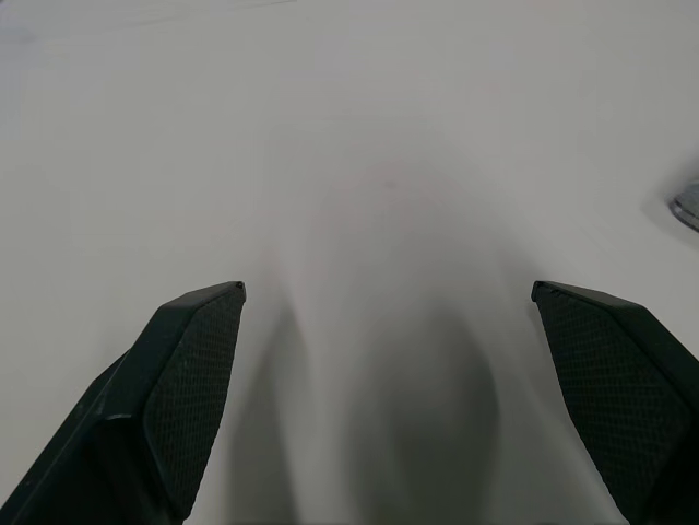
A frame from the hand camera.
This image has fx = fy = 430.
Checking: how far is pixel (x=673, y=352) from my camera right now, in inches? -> Close to 2.5 inches.
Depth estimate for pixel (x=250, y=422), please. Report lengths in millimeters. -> About 108 millimeters from the camera.
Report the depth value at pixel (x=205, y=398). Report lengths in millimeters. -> Its depth is about 77 millimeters.
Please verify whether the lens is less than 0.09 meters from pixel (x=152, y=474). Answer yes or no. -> Yes.
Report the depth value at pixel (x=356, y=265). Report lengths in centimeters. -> It's about 13.2 centimeters away.
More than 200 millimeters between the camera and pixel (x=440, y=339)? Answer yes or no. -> No.
